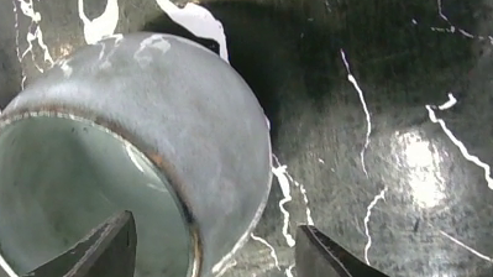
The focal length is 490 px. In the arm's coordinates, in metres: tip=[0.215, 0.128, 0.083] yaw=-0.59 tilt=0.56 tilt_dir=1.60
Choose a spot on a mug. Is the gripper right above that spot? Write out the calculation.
Mug: at (143, 124)
Going straight down, the gripper lands at: (210, 235)
Gap right in the image ≈ -0.016 m
Gap up in the image ≈ 0.036 m
Image right, in the arm's axes = (cos(yaw), sin(yaw)) = (cos(-0.59), sin(-0.59)) = (0.831, -0.556)
Image up, in the arm's axes = (-sin(yaw), cos(yaw)) = (0.556, 0.831)
Move = gap right × image right + gap up × image up = -0.016 × (0.831, -0.556) + 0.036 × (0.556, 0.831) = (0.007, 0.039) m
Target = tip + move = (0.215, 0.128) + (0.007, 0.039) = (0.222, 0.167) m
Length of the move = √(0.007² + 0.039²) = 0.040 m
Lined up (within 0.02 m)? 0.040 ≥ 0.02, so no
